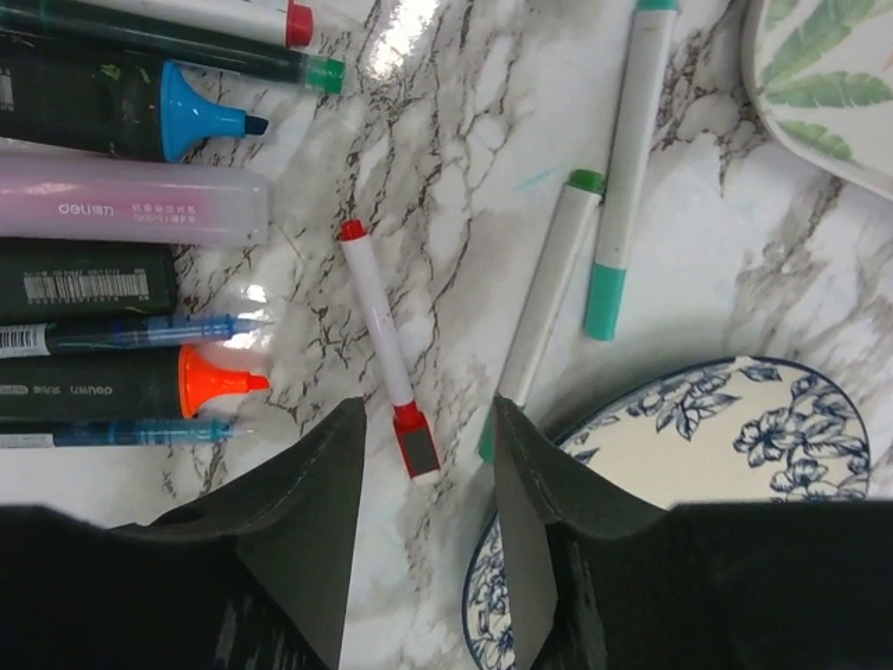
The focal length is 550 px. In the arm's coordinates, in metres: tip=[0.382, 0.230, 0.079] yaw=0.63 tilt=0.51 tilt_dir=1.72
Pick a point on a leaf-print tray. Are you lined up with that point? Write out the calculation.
Leaf-print tray: at (816, 55)
Where the gripper would land: (394, 331)
Gap right in the image ~ 0.162 m
Gap up in the image ~ 0.091 m
Image right, in the arm's axes = (cos(yaw), sin(yaw)) = (cos(0.63), sin(0.63)) = (0.808, 0.589)
Image up, in the arm's axes = (-sin(yaw), cos(yaw)) = (-0.589, 0.808)
Move = gap right * image right + gap up * image up = 0.162 * (0.808, 0.589) + 0.091 * (-0.589, 0.808) = (0.077, 0.169) m
Target = tip + move = (0.382, 0.230) + (0.077, 0.169) = (0.459, 0.399) m
Length of the move = sqrt(0.077**2 + 0.169**2) = 0.186 m
Lined up (within 0.02 m)? 0.186 >= 0.02, so no
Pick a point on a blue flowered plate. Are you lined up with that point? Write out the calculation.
Blue flowered plate: at (743, 429)
Where the gripper would land: (394, 331)
Gap right in the image ~ 0.164 m
Gap up in the image ~ -0.069 m
Image right, in the arm's axes = (cos(yaw), sin(yaw)) = (cos(0.63), sin(0.63)) = (0.808, 0.589)
Image up, in the arm's axes = (-sin(yaw), cos(yaw)) = (-0.589, 0.808)
Move = gap right * image right + gap up * image up = 0.164 * (0.808, 0.589) + (-0.069) * (-0.589, 0.808) = (0.173, 0.041) m
Target = tip + move = (0.382, 0.230) + (0.173, 0.041) = (0.555, 0.271) m
Length of the move = sqrt(0.173**2 + 0.041**2) = 0.178 m
Lined up (within 0.02 m)? 0.178 >= 0.02, so no
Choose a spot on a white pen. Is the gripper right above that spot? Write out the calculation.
White pen: at (611, 272)
Where the gripper would land: (394, 331)
Gap right in the image ~ 0.083 m
Gap up in the image ~ 0.016 m
Image right, in the arm's axes = (cos(yaw), sin(yaw)) = (cos(0.63), sin(0.63)) = (0.808, 0.589)
Image up, in the arm's axes = (-sin(yaw), cos(yaw)) = (-0.589, 0.808)
Move = gap right * image right + gap up * image up = 0.083 * (0.808, 0.589) + 0.016 * (-0.589, 0.808) = (0.058, 0.062) m
Target = tip + move = (0.382, 0.230) + (0.058, 0.062) = (0.440, 0.292) m
Length of the move = sqrt(0.058**2 + 0.062**2) = 0.085 m
Lined up (within 0.02 m)? 0.085 >= 0.02, so no
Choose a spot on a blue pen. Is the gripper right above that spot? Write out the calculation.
Blue pen: at (85, 335)
Where the gripper would land: (394, 331)
Gap right in the image ~ -0.096 m
Gap up in the image ~ 0.013 m
Image right, in the arm's axes = (cos(yaw), sin(yaw)) = (cos(0.63), sin(0.63)) = (0.808, 0.589)
Image up, in the arm's axes = (-sin(yaw), cos(yaw)) = (-0.589, 0.808)
Move = gap right * image right + gap up * image up = -0.096 * (0.808, 0.589) + 0.013 * (-0.589, 0.808) = (-0.085, -0.046) m
Target = tip + move = (0.382, 0.230) + (-0.085, -0.046) = (0.297, 0.184) m
Length of the move = sqrt((-0.085)**2 + (-0.046)**2) = 0.097 m
Lined up (within 0.02 m)? 0.097 >= 0.02, so no
